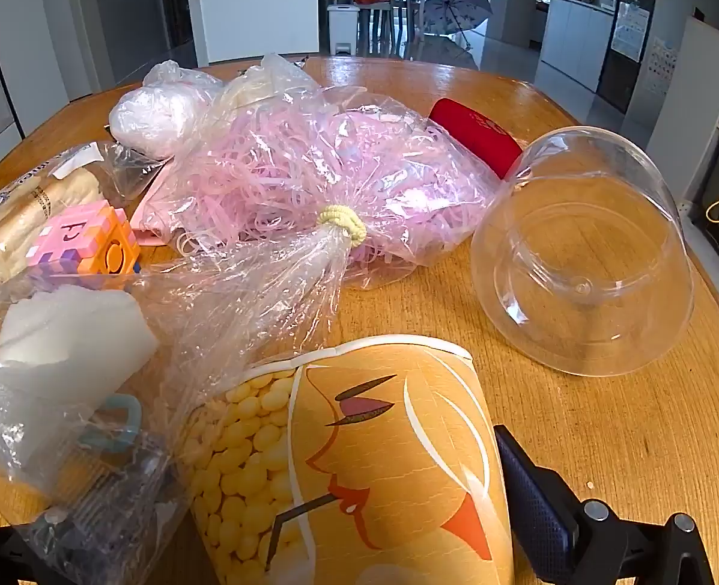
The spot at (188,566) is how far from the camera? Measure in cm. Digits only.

7.9

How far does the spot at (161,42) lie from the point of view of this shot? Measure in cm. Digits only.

258.7

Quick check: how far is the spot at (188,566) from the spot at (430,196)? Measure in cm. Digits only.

14.9

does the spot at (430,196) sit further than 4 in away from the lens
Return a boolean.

true

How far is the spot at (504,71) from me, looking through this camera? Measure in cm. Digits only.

252.3

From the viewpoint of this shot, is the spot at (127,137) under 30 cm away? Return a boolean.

true

